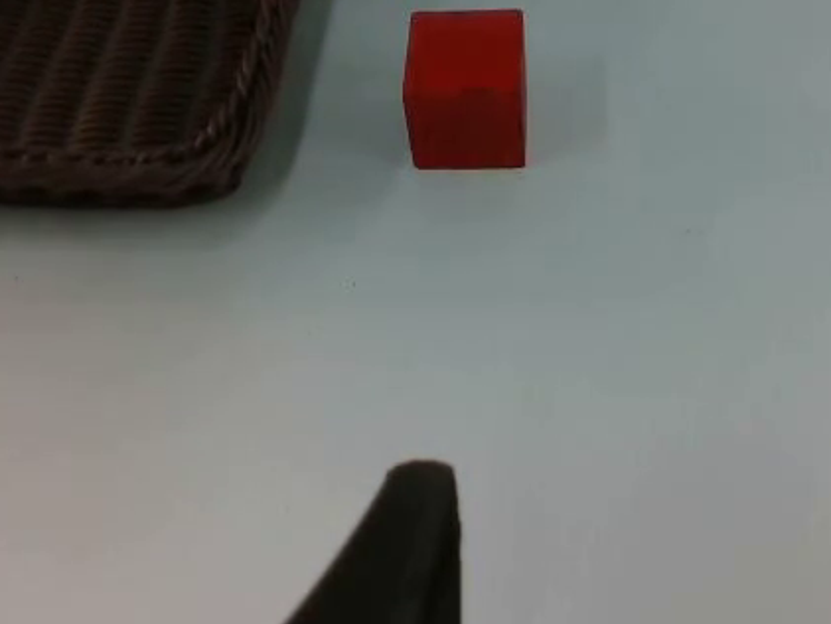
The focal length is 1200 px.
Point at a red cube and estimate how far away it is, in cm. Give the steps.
Pixel: (466, 54)
Edges: (462, 13), (466, 169)
Span in the image = sqrt((466 - 462)^2 + (169 - 13)^2) = 156 px
True span: about 6.6 cm
Depth = focal length * true span / span in the image = 1200 * 6.6 / 156 = 50.8 cm
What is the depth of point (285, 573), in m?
0.41
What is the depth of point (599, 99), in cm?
54.4
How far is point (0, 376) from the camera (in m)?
0.46
